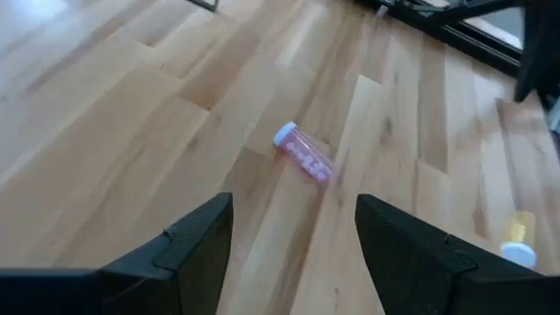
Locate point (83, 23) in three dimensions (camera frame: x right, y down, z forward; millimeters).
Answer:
(-204, -139, 317)

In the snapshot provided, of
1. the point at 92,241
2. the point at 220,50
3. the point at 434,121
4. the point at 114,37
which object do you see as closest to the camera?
the point at 92,241

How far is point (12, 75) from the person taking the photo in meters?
0.260

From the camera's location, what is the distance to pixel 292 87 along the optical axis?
363 millimetres

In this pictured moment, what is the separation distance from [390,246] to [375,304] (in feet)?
0.649

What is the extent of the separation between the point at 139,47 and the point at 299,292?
0.933ft

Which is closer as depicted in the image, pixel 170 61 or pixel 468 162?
pixel 170 61

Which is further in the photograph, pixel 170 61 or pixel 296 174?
pixel 170 61

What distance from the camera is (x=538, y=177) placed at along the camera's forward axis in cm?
41.3

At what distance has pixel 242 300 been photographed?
223 mm

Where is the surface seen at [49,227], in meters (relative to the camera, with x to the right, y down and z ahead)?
(-0.157, 0.048, 0.209)

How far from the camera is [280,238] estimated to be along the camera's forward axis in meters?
0.258

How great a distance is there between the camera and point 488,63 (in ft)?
1.804

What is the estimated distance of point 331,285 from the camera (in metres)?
0.250

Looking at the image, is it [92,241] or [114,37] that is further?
[114,37]

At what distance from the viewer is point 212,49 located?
35.7 cm

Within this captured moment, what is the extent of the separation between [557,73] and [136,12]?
2.128 feet

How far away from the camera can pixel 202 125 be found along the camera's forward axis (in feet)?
0.966

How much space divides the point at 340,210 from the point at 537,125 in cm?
40.2

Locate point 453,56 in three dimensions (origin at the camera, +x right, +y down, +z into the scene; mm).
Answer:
(290, -168, 528)

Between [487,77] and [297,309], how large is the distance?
1.656 ft

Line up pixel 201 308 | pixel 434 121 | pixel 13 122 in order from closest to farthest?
pixel 201 308 < pixel 13 122 < pixel 434 121

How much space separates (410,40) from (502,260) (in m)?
0.523
